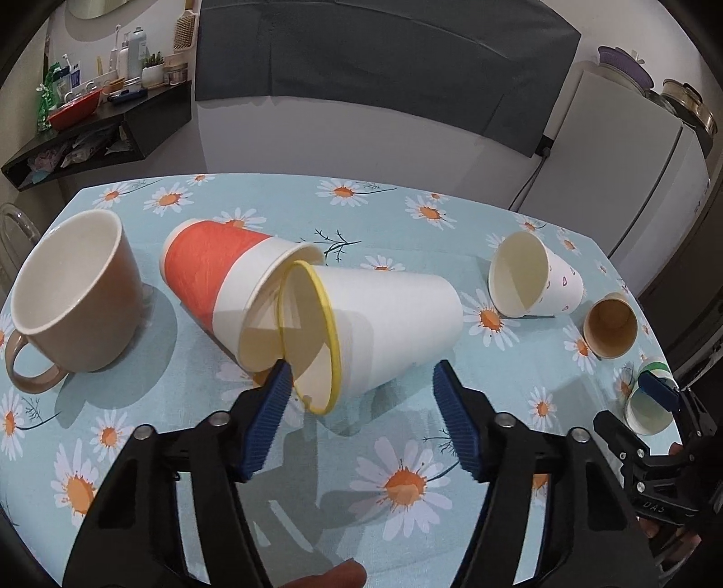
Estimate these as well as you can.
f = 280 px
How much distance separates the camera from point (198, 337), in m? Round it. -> roughly 0.16 m
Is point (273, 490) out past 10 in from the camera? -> no
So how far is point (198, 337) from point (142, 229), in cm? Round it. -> roughly 15 cm
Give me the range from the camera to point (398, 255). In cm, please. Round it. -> roughly 25 cm
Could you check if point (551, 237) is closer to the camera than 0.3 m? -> no
